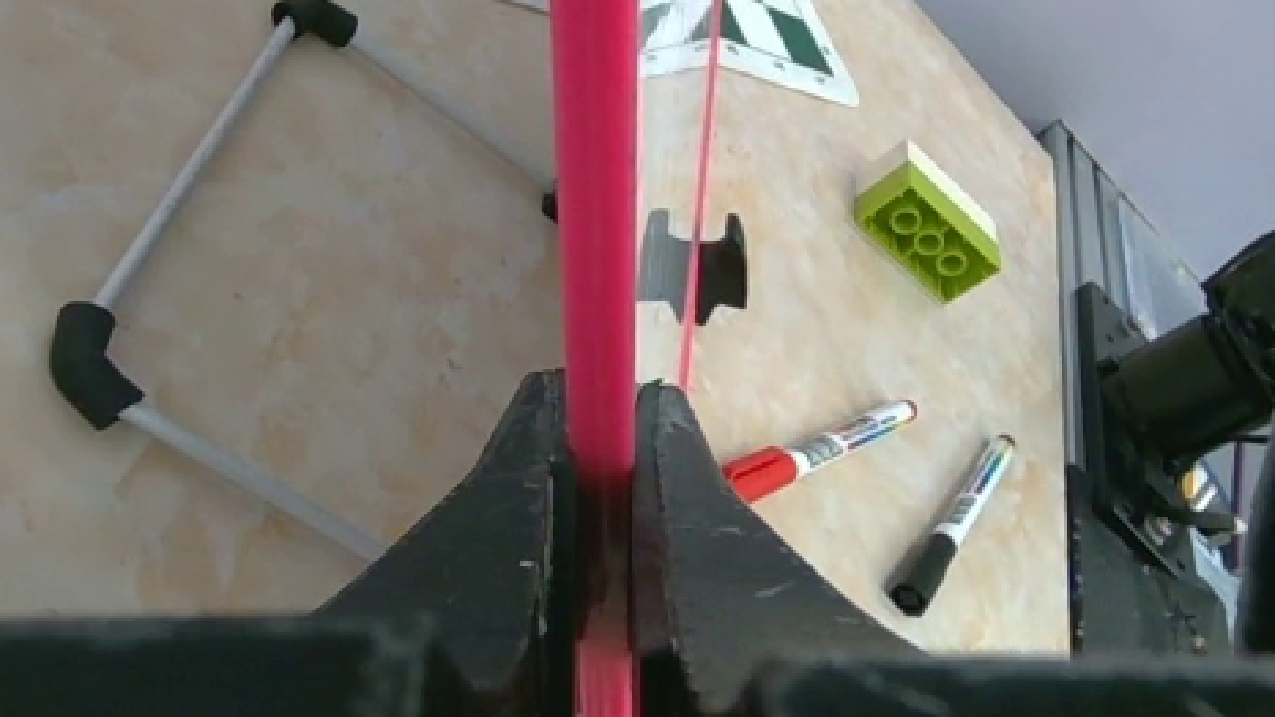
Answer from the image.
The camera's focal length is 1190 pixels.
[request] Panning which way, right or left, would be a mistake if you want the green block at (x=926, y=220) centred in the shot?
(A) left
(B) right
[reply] (A) left
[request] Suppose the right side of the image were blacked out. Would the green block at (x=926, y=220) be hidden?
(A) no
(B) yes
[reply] (B) yes
